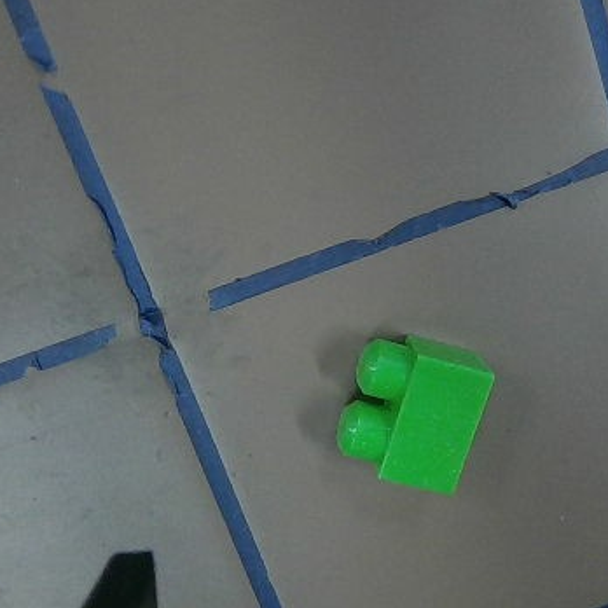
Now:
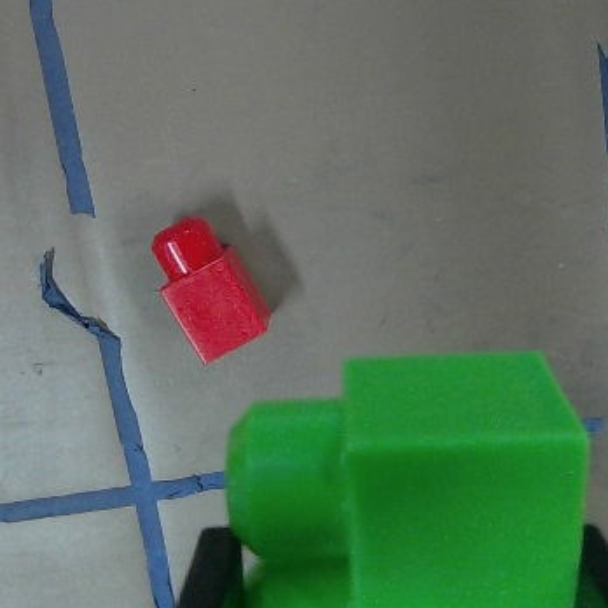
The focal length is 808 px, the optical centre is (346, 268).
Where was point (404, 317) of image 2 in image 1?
out of view
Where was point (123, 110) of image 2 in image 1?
out of view
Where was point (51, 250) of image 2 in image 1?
out of view
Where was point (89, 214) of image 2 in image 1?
out of view
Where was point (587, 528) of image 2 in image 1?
on the gripper
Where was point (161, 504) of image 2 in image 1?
out of view
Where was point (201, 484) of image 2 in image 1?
out of view
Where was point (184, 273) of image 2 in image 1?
out of view
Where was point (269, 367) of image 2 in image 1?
out of view
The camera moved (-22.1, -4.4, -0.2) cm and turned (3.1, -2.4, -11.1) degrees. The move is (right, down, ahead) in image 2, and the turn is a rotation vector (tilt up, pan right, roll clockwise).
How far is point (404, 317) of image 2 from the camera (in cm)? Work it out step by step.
Match in image 1: out of view, so can't triangulate
Depth by eye ≈ 37.2 cm
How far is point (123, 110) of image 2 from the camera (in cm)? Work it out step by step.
Match in image 1: out of view, so can't triangulate
Depth by eye ≈ 35.1 cm
